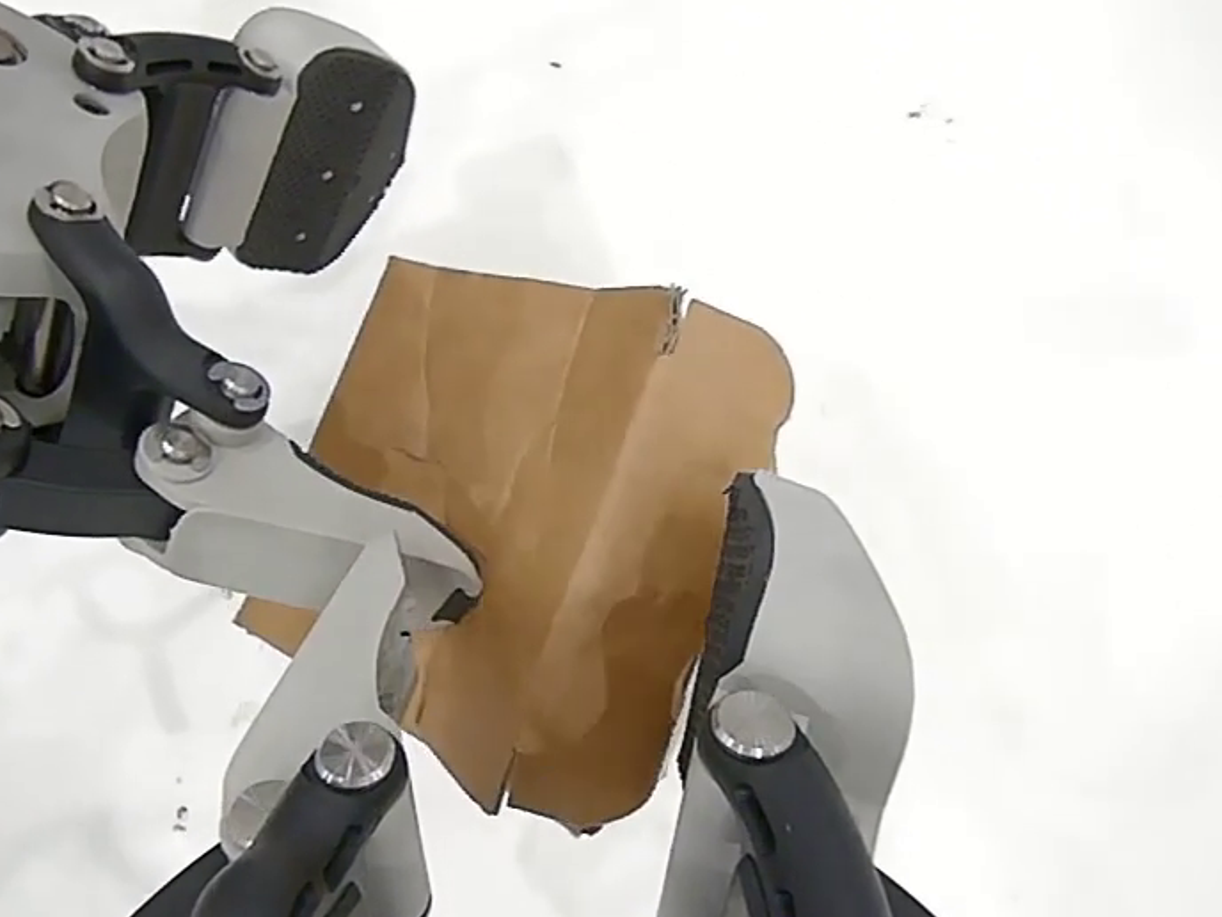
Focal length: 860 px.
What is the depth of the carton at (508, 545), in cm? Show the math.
Physical size: about 8.4 cm
Edges: (433, 753), (603, 289)
Size in pixels = sqrt((603 - 433)^2 + (753 - 289)^2) = 494 px
Depth = focal length * physical size / size in pixels = 860 * 8.4 / 494 = 14.6 cm
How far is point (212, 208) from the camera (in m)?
0.19
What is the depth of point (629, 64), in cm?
26.1
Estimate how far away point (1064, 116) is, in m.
0.24
